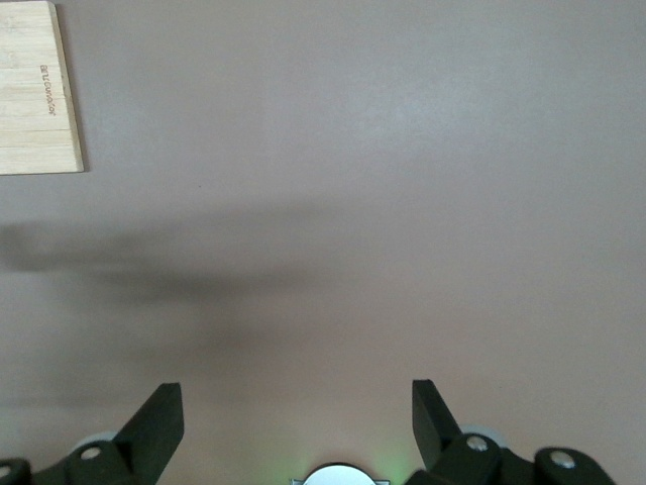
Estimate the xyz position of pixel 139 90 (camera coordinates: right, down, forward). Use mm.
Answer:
(-280, -232, 584)

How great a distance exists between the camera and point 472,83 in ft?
1.83

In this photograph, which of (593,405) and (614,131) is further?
(593,405)

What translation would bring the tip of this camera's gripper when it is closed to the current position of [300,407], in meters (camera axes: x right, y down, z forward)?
(-0.034, 0.234, 0.536)

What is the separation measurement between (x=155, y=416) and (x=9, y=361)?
0.80 m

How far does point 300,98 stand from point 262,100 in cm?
5.6

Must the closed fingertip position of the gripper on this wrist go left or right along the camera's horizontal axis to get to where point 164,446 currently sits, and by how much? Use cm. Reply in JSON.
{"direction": "left", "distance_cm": 4.4}

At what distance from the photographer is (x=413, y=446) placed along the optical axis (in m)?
0.71

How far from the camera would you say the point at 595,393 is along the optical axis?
0.66m

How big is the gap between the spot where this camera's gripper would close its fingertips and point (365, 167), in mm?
470

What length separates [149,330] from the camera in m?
0.68

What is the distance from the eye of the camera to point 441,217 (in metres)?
0.60

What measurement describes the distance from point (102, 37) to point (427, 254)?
0.59 m

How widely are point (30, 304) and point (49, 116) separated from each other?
0.33 metres

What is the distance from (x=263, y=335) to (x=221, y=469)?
0.979 ft

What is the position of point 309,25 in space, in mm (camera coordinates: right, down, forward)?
(-23, -310, 551)

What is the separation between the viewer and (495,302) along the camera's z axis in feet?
2.08

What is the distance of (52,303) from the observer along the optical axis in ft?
2.23

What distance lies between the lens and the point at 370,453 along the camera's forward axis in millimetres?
715

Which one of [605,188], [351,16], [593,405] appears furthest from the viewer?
[593,405]

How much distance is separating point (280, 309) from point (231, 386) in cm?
17.6

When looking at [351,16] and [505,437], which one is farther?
[505,437]

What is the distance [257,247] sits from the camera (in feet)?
2.08

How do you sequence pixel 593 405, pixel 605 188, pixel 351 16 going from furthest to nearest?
pixel 593 405, pixel 605 188, pixel 351 16

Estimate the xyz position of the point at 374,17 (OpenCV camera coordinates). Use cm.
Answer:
(6.9, -31.7, 54.3)

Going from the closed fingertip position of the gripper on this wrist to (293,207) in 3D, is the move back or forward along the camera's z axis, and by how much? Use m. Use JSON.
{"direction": "forward", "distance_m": 0.451}

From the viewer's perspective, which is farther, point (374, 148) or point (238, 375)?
point (238, 375)
